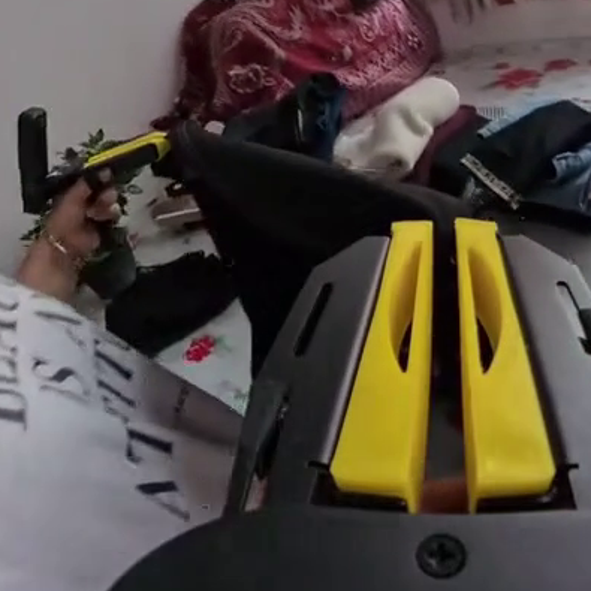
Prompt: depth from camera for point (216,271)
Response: Point (216,271) has a depth from the camera of 115.4 centimetres.

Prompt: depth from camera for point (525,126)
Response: Point (525,126) has a depth from the camera of 70.9 centimetres.

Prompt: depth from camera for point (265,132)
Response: Point (265,132) has a depth from the camera of 96.8 centimetres.

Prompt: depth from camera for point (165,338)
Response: Point (165,338) has a depth from the camera of 108.2 centimetres.

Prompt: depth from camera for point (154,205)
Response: Point (154,205) has a depth from the camera of 163.3 centimetres.

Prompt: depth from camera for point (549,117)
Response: Point (549,117) has a depth from the camera of 69.7 centimetres.

